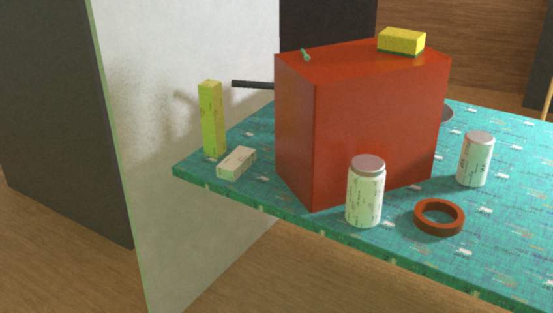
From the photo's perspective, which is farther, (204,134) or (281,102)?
(204,134)

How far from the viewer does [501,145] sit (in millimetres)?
1355

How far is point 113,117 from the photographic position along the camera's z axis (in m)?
1.31

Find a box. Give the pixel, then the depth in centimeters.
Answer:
[236,163], 123.1 centimeters

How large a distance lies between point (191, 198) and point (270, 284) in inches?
20.01

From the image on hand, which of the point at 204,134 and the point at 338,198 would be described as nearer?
the point at 338,198

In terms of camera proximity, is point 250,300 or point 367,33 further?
point 367,33

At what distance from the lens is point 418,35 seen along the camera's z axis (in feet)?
3.51

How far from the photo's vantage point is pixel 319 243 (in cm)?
214.7

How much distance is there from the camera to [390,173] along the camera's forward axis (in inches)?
45.40

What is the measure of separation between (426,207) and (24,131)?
69.49 inches

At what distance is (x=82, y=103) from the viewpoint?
5.973ft

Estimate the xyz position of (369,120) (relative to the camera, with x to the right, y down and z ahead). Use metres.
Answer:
(0.192, -0.073, 1.051)

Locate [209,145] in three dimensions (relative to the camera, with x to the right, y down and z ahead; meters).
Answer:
(-0.172, -0.027, 1.301)

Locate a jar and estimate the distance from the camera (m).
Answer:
(364, 190), 1.010 m

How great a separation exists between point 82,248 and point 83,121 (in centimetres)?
58.6

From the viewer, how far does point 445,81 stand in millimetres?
1088

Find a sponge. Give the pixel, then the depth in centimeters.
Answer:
(401, 42), 106.7 centimeters

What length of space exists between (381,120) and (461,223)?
265mm

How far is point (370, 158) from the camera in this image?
40.55 inches
